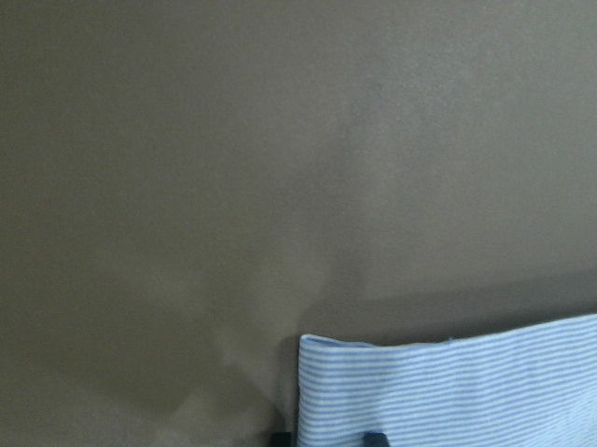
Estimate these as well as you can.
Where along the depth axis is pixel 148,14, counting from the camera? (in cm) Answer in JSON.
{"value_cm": 11.5}
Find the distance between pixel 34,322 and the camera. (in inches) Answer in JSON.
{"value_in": 4.6}
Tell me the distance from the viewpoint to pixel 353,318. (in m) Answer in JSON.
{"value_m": 0.160}
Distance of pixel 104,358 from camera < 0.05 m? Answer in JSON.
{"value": false}
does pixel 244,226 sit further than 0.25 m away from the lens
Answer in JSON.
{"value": false}
